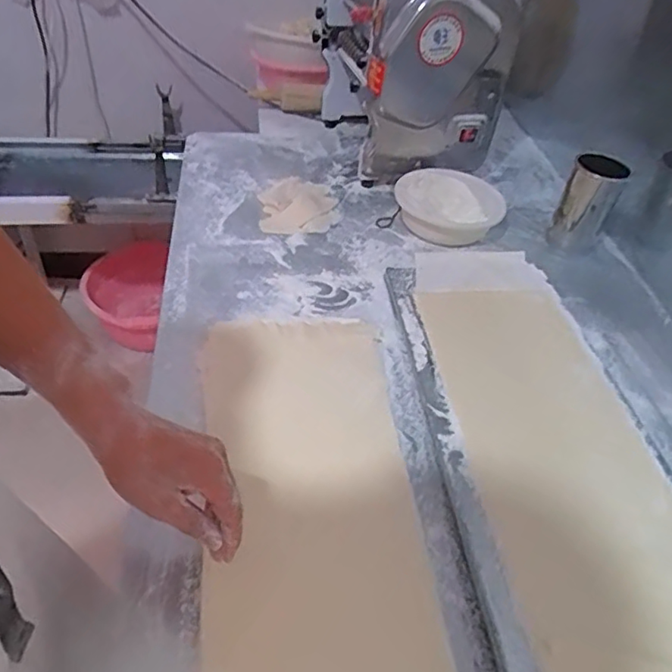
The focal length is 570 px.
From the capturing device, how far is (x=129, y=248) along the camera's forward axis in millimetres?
2045

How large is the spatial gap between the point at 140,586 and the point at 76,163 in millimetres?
1474

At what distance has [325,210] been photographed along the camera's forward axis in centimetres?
102.3

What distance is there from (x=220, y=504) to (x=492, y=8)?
80.8 cm

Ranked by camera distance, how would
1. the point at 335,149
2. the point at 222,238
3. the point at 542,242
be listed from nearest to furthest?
1. the point at 222,238
2. the point at 542,242
3. the point at 335,149

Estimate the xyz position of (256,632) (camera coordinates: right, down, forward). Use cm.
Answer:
(-7.5, 27.8, 53.5)

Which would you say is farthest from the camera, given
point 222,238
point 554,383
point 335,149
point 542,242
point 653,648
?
point 335,149

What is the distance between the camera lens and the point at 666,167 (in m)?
0.957

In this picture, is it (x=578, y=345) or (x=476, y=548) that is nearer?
(x=476, y=548)

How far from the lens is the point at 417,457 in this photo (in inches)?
27.24

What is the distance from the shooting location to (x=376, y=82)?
3.078ft

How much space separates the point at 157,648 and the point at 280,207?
723 millimetres

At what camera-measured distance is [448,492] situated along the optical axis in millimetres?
631

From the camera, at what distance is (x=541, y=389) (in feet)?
2.579

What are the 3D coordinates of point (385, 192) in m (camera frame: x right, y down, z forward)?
(0.095, -0.278, 1.108)

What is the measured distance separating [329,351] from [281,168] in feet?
1.752

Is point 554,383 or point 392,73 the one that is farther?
point 392,73

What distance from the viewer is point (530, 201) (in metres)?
1.143

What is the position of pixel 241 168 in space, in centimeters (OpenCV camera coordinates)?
(-18.6, -32.8, 111.9)

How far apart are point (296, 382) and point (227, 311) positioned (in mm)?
179

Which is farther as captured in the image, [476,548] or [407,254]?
[407,254]

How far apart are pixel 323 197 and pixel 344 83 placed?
0.947 ft

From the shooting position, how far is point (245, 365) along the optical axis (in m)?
0.744
